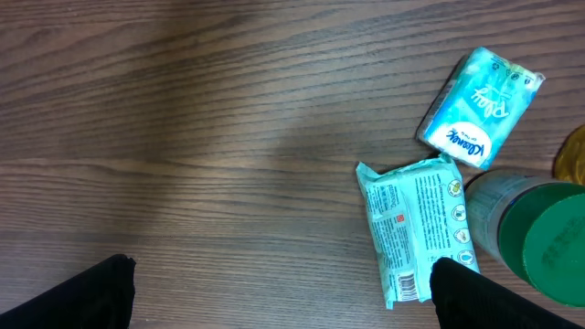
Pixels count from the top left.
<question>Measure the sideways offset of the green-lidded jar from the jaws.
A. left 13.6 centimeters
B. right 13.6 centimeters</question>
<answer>B.</answer>
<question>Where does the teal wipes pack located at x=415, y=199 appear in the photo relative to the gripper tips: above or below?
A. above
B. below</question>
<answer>A.</answer>
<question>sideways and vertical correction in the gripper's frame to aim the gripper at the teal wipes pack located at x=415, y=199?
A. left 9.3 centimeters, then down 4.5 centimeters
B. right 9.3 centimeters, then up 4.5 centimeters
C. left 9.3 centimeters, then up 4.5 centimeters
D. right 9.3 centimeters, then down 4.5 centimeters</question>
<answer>D.</answer>
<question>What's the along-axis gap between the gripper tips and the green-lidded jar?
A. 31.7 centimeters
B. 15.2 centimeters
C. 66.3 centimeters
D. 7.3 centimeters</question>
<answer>D.</answer>
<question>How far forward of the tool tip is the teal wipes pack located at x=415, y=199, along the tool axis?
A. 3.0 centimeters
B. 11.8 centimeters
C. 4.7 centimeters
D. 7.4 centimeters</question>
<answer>B.</answer>
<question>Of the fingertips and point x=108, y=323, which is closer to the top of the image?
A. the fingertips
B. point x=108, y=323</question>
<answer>A.</answer>
